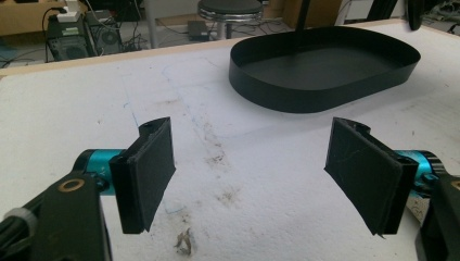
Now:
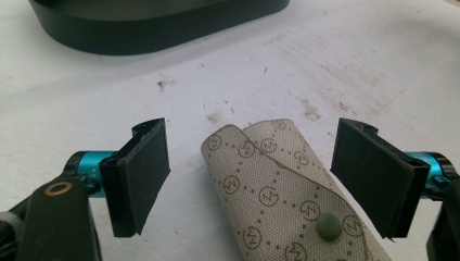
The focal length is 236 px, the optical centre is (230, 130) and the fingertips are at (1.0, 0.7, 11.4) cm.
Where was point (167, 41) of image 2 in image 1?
[328, 105]
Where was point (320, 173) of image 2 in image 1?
out of view
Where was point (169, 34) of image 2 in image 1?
[331, 99]
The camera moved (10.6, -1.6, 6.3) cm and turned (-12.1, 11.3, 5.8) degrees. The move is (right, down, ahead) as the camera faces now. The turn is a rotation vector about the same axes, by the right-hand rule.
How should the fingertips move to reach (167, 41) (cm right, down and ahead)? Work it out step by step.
In image 1: (328, 105)
Lens distortion: small
Corrected for the turn = (328, 105) rotated by (12.1, -11.3, -5.8) degrees = (275, 48)
Shift in x = 275 − 167 = 108 px
Pixels from centre = 275 − 230 = 45 px
Depth = (focal length × move right − pixels from centre × move ahead) / shift = (236 × 10.6 − 45 × 6.3) / 108 = (2501.6 − 283.5) / 108 = 2218.1 / 108 = 20.5 cm
Right of the camera = (x − centre x) × depth / focal length = (167 − 230) × 20.5 / 236 = -5.5 cm
Down from the camera = (y − centre y) × depth / focal length = (41 − 130) × 20.5 / 236 = -7.7 cm
From the fingertips = (right, down, depth) − fingertips = (-5.5, -7.7, 20.5) − (1.0, 0.7, 11.4) = (-6.5, -8.4, 9.1) cm
Between the fingers? no
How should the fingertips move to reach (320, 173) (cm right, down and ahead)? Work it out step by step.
In image 1: out of view, so can't triangulate
Estimated depth ≈ 11.0 cm
Right of the camera = (x − centre x) × depth / focal length = (320 − 230) × 11.0 / 236 = 4.2 cm
Down from the camera = (y − centre y) × depth / focal length = (173 − 130) × 11.0 / 236 = 2.0 cm
From the fingertips = (right, down, depth) − fingertips = (4.2, 2.0, 11.0) − (1.0, 0.7, 11.4) = (3.2, 1.3, -0.4) cm
Between the fingers? maybe
